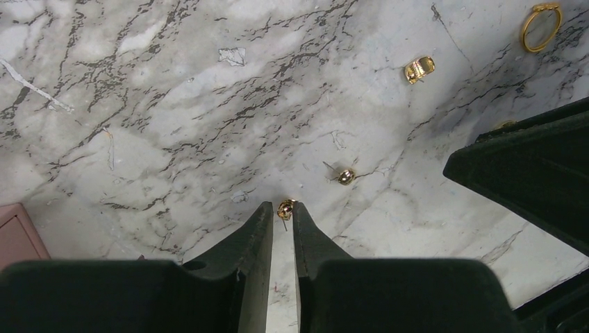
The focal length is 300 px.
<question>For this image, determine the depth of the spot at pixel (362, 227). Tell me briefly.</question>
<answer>Roughly 18.3 cm from the viewpoint.</answer>
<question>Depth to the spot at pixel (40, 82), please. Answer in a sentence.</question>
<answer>It's 12.0 cm away.</answer>
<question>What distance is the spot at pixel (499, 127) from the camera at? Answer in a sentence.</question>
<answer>The spot at pixel (499, 127) sits about 17.6 cm away.</answer>
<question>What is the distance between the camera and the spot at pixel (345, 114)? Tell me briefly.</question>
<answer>Depth: 15.3 cm.</answer>
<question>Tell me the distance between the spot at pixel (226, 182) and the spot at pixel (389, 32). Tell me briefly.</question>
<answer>Straight line: 10.8 cm.</answer>
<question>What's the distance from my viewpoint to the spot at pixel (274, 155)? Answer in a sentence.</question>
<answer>I'd estimate 15.3 cm.</answer>
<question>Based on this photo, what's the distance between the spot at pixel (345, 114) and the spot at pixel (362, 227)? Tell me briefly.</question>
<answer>Best guess: 7.2 cm.</answer>
